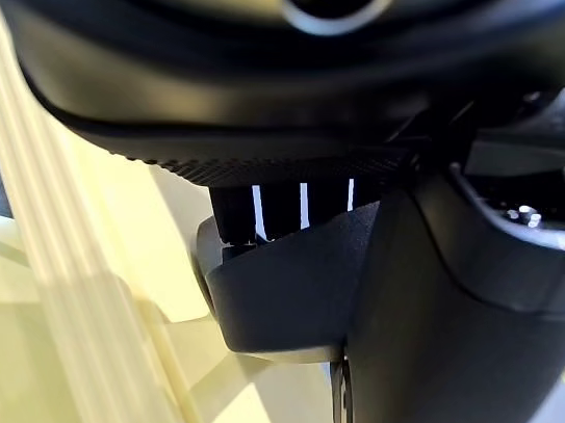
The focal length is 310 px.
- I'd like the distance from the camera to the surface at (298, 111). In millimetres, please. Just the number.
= 61
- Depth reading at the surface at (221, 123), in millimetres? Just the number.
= 64
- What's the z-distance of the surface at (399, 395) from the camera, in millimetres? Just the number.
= 80
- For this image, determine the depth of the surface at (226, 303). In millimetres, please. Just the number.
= 123
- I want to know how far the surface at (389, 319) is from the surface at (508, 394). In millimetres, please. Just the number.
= 29
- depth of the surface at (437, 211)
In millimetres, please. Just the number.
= 66
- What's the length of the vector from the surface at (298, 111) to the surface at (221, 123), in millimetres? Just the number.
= 16
